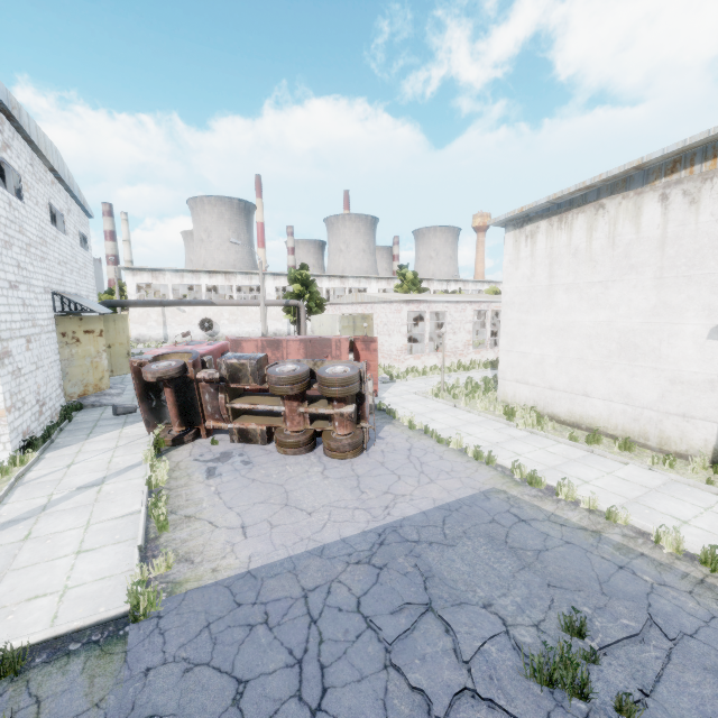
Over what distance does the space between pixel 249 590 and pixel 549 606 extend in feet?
15.2

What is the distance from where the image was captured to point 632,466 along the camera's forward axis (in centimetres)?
994

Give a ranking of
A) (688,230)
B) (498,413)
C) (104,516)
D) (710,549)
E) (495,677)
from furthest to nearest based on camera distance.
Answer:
(498,413), (688,230), (104,516), (710,549), (495,677)

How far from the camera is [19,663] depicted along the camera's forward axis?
179 inches

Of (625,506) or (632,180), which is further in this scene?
(632,180)

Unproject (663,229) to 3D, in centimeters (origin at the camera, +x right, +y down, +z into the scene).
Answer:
(891, -379, 1050)

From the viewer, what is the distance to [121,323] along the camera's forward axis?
22781mm

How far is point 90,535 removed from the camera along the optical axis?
23.7 ft

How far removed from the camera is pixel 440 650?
15.4ft

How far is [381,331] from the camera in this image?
26938mm

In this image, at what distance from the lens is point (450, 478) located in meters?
9.49

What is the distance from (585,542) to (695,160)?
34.6 feet

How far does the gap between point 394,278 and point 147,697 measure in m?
63.1

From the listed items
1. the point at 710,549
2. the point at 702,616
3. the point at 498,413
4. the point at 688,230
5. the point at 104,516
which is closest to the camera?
the point at 702,616

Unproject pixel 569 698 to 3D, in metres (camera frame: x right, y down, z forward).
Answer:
(2.42, 3.91, 4.14)

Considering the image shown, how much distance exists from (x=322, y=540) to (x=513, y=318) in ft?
40.0

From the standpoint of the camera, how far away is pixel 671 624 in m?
5.08

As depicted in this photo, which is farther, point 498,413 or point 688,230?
point 498,413

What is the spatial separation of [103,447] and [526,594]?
12.8 meters

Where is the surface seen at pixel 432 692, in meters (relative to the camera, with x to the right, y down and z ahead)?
(0.85, 3.85, 4.14)

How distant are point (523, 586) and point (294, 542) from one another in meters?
4.07

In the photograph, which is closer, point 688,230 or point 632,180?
point 688,230

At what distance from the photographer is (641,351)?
1123 cm
